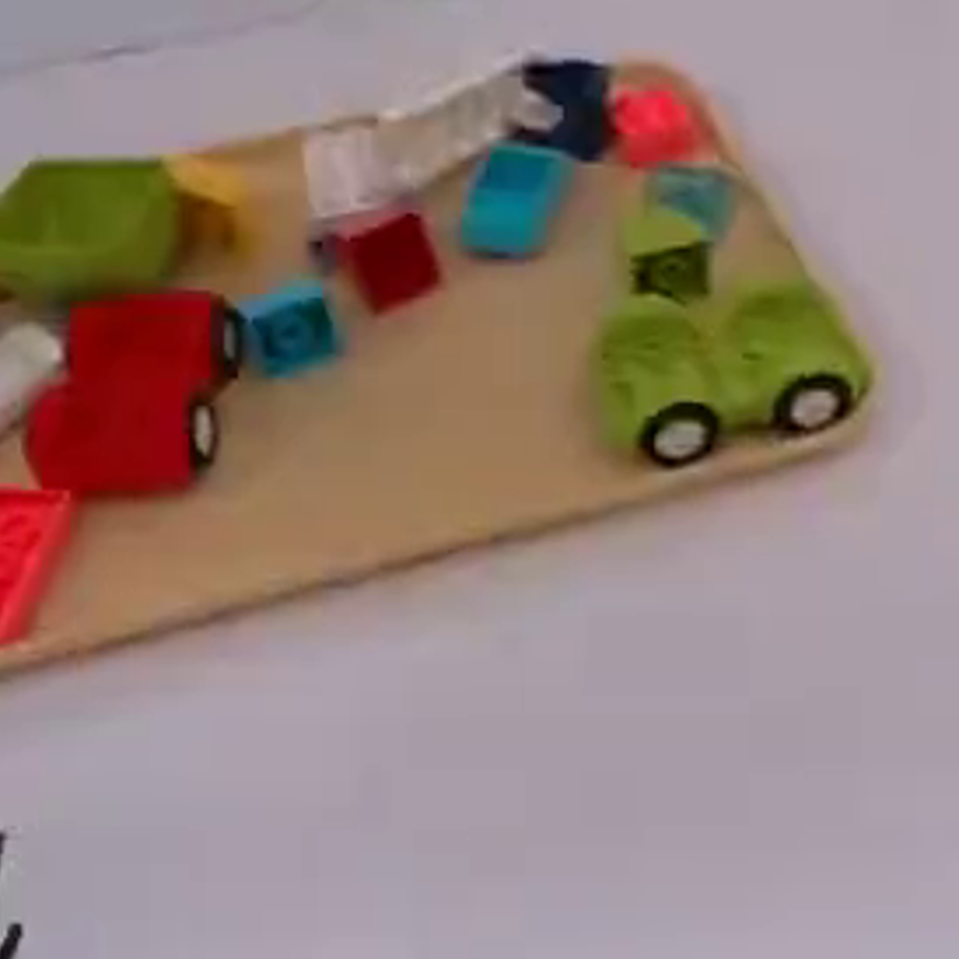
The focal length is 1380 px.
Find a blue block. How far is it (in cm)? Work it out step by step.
Location: (292, 323)
Endpoints: (252, 341), (332, 314)
Apparent size = sqrt((332 - 252)^2 + (341 - 314)^2) = 84 px
Actual size ≈ 3.1 cm
Depth = focal length * actual size / apparent size = 1380 * 3.1 / 84 = 50.9 cm
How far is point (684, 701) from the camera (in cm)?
41.5
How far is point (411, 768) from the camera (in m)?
0.403
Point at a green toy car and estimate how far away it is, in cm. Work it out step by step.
Location: (782, 365)
Endpoints: (600, 395), (848, 333)
Apparent size = sqrt((848 - 600)^2 + (395 - 333)^2) = 256 px
Actual size ≈ 9.1 cm
Depth = focal length * actual size / apparent size = 1380 * 9.1 / 256 = 49.1 cm
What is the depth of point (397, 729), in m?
0.413
